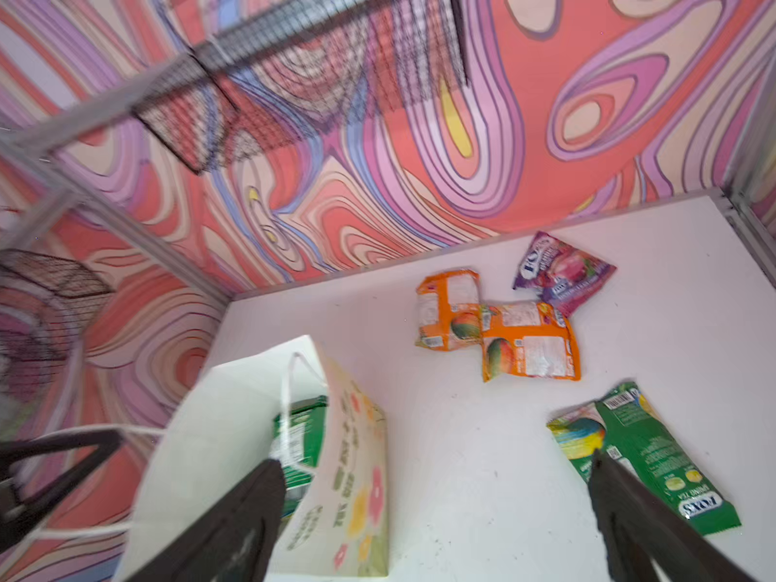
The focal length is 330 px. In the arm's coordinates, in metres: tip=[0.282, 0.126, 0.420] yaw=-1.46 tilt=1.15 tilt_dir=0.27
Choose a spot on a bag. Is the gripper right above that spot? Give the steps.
Bag: at (332, 540)
Where the gripper would land: (540, 538)
Gap right in the image: about -0.185 m
Gap up in the image: about -0.004 m
Image right, in the arm's axes = (cos(yaw), sin(yaw)) = (cos(-1.46), sin(-1.46)) = (0.111, -0.994)
Image up, in the arm's axes = (-sin(yaw), cos(yaw)) = (0.994, 0.111)
Move = gap right * image right + gap up * image up = -0.185 * (0.111, -0.994) + (-0.004) * (0.994, 0.111) = (-0.025, 0.183) m
New position = tip + move = (0.282, 0.126) + (-0.025, 0.183) = (0.257, 0.309) m
Length of the move = sqrt((-0.025)^2 + 0.183^2) = 0.185 m
Lined up (within 0.02 m)? 0.185 >= 0.02, so no
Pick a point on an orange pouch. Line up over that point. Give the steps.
Orange pouch: at (529, 342)
Where the gripper would land: (540, 538)
Gap right in the image: about 0.034 m (as if seen from straight overhead; perspective puts the point's pixel left of the landing spot)
Gap up in the image: about 0.231 m
Image right, in the arm's axes = (cos(yaw), sin(yaw)) = (cos(-1.46), sin(-1.46)) = (0.111, -0.994)
Image up, in the arm's axes = (-sin(yaw), cos(yaw)) = (0.994, 0.111)
Move = gap right * image right + gap up * image up = 0.034 * (0.111, -0.994) + 0.231 * (0.994, 0.111) = (0.233, -0.008) m
New position = tip + move = (0.282, 0.126) + (0.233, -0.008) = (0.515, 0.118) m
Length of the move = sqrt(0.233^2 + (-0.008)^2) = 0.233 m
Lined up before moving (within 0.02 m)? 0.233 >= 0.02, so no
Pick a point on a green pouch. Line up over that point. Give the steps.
Green pouch: at (617, 425)
Where the gripper would land: (540, 538)
Gap right in the image: about 0.119 m
Gap up in the image: about 0.105 m
Image right, in the arm's axes = (cos(yaw), sin(yaw)) = (cos(-1.46), sin(-1.46)) = (0.111, -0.994)
Image up, in the arm's axes = (-sin(yaw), cos(yaw)) = (0.994, 0.111)
Move = gap right * image right + gap up * image up = 0.119 * (0.111, -0.994) + 0.105 * (0.994, 0.111) = (0.118, -0.107) m
New position = tip + move = (0.282, 0.126) + (0.118, -0.107) = (0.400, 0.019) m
Length of the move = sqrt(0.118^2 + (-0.107)^2) = 0.159 m
Lined up before moving (within 0.02 m)? 0.159 >= 0.02, so no
